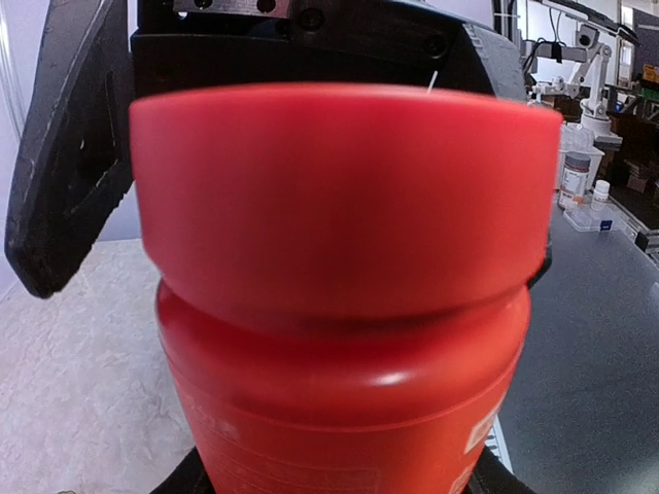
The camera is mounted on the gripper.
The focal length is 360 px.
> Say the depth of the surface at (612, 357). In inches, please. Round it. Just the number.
13
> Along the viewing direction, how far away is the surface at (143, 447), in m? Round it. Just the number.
0.29
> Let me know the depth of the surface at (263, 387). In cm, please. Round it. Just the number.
5
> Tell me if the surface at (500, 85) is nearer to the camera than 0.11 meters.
yes
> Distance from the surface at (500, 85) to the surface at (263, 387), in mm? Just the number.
86
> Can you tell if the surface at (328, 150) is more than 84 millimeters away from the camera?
no
